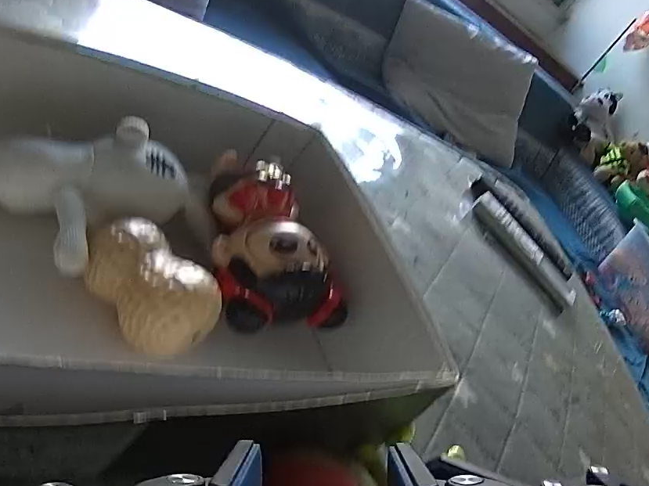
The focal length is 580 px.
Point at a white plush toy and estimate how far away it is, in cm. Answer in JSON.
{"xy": [26, 180], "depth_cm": 21.8}
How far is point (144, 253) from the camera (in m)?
0.233
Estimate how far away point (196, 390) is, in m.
0.164
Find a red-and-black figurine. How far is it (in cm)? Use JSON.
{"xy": [276, 254], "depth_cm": 26.8}
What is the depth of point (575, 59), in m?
2.542
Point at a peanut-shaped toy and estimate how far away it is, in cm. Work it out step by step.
Location: (155, 286)
Opposite edges: (114, 310), (185, 259)
Apparent size = sqrt((185 - 114)**2 + (310 - 259)**2) = 87 px
Physical size ~ 3.7 cm
Depth = focal length * physical size / apparent size = 580 * 3.7 / 87 = 24.7 cm
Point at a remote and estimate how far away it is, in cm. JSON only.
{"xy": [519, 243], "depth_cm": 61.0}
